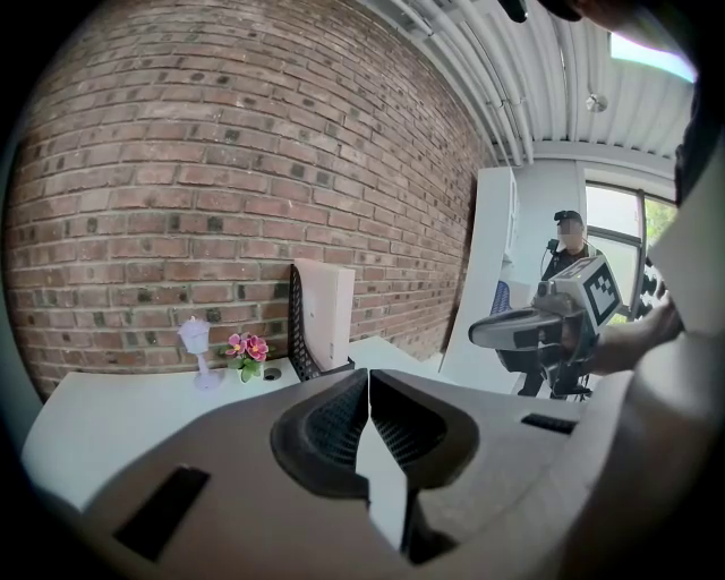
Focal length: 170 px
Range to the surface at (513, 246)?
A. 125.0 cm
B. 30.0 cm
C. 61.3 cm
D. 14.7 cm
A. 125.0 cm
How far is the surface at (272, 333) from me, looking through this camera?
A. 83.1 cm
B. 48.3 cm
B. 48.3 cm
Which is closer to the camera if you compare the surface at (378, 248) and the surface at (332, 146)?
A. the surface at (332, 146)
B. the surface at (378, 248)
A. the surface at (332, 146)
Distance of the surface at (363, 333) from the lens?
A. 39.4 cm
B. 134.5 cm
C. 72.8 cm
C. 72.8 cm
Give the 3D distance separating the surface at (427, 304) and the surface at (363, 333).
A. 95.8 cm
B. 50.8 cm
B. 50.8 cm
